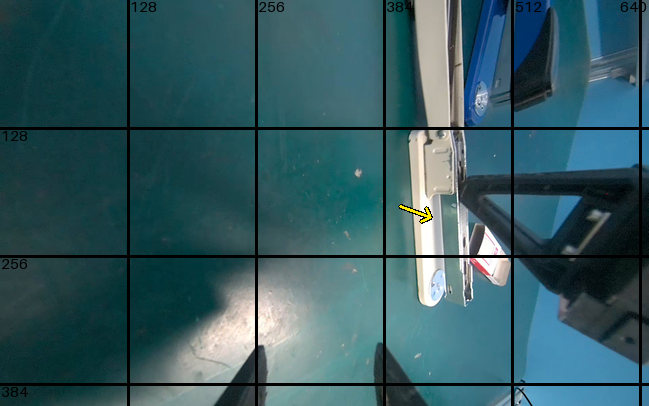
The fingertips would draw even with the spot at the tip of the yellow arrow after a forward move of 105 millimetres.
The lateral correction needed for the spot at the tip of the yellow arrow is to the right.
